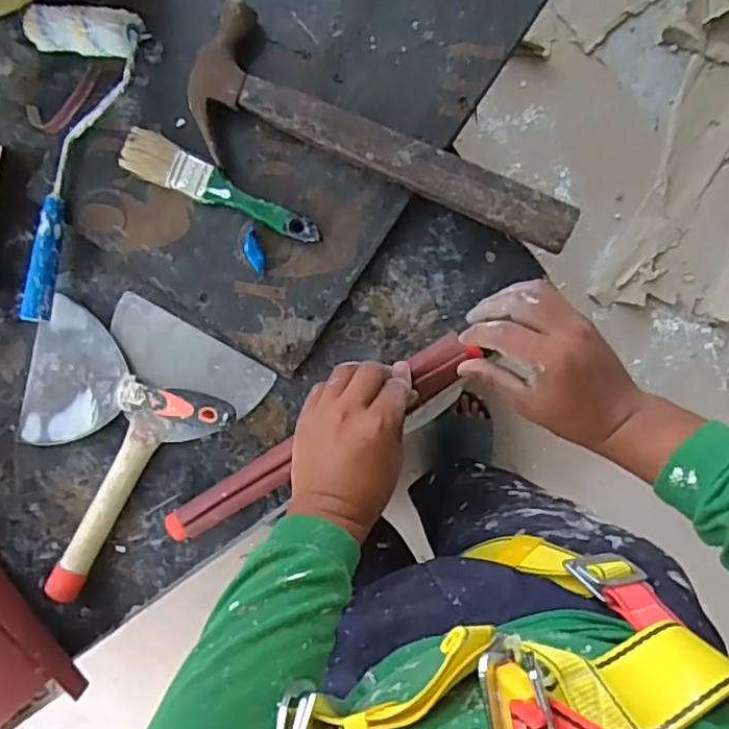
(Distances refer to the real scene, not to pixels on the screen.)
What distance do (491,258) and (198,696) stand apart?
40.9 centimetres

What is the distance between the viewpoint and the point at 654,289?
129.9cm

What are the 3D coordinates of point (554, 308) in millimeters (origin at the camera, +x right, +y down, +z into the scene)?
(144, -43, 487)

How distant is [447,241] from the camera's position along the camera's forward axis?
576mm

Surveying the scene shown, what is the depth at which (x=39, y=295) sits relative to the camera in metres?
0.57

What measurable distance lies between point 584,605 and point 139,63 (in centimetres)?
57.1

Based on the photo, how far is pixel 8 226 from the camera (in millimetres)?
592

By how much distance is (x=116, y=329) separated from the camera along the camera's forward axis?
601 mm

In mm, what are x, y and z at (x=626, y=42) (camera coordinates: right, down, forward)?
(524, -644, 1289)

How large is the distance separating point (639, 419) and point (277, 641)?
0.969ft

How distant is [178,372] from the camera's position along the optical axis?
0.60 m

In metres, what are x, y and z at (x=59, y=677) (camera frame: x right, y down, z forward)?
(-0.266, 0.273, 0.562)

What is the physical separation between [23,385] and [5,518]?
0.426 feet

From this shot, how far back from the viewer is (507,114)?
1322mm

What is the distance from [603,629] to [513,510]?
0.23 meters

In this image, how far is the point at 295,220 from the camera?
0.55 m

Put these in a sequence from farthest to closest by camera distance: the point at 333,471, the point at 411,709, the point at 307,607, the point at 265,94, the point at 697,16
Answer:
1. the point at 697,16
2. the point at 265,94
3. the point at 333,471
4. the point at 307,607
5. the point at 411,709

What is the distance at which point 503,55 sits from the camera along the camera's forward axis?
0.54 metres

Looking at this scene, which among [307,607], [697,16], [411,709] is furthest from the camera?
[697,16]

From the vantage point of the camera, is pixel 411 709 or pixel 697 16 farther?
pixel 697 16

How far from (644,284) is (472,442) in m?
0.47

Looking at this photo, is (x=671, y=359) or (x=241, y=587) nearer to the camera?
(x=241, y=587)

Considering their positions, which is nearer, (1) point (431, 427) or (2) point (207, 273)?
(2) point (207, 273)
